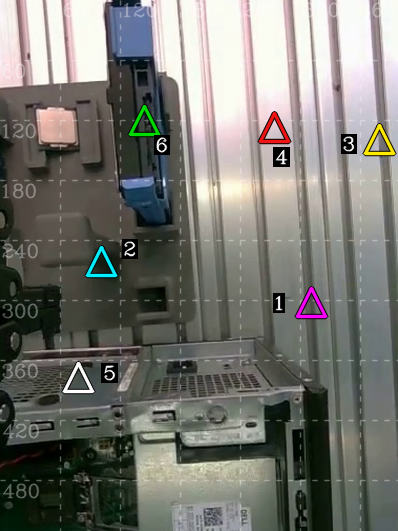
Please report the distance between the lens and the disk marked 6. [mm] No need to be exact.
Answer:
224
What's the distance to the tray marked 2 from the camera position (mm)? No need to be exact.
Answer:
369
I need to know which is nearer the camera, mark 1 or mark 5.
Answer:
mark 5
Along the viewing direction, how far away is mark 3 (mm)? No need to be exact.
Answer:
388
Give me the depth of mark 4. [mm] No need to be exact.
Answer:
384
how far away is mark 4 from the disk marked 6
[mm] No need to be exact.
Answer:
193
